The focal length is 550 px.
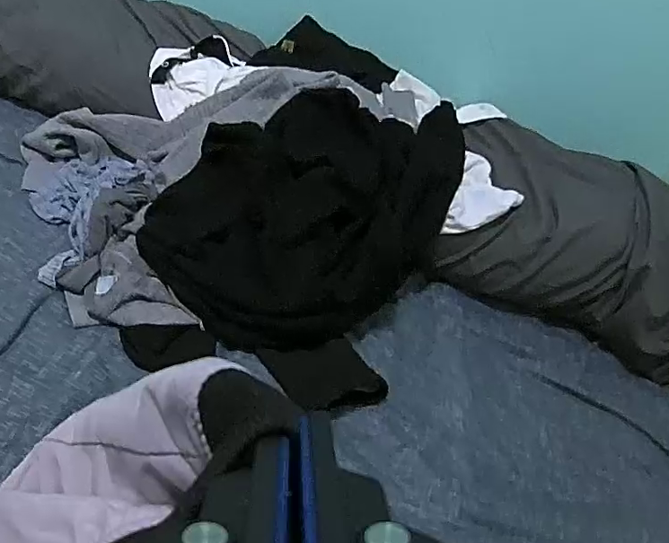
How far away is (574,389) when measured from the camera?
0.76 metres

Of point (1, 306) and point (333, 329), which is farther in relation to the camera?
point (333, 329)

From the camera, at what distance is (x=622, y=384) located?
794mm

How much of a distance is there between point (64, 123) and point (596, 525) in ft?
2.93

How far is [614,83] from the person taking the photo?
3.033 ft

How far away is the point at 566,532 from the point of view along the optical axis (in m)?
0.54

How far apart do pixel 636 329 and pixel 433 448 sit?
42.0 cm

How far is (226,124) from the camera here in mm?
673

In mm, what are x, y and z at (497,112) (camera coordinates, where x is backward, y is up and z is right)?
(-984, 298, 309)

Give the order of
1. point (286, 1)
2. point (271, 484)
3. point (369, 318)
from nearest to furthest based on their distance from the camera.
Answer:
point (271, 484), point (369, 318), point (286, 1)

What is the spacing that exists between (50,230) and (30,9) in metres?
0.45

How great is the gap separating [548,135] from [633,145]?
0.19m

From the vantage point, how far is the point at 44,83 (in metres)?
0.76

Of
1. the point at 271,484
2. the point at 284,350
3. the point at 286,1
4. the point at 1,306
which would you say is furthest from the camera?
the point at 286,1

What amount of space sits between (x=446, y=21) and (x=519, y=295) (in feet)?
1.69

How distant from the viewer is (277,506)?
0.08 meters

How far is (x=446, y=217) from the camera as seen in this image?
80.4 cm

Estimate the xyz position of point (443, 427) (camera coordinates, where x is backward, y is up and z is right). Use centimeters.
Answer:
(-61.8, -18.0, 12.8)

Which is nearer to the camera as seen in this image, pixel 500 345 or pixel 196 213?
pixel 196 213

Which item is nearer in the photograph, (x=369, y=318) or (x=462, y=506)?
(x=462, y=506)

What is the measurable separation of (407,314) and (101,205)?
1.409 feet

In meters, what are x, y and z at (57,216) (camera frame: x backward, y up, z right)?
(-0.646, 0.073, -0.353)

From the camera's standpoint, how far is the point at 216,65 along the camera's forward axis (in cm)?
80.4
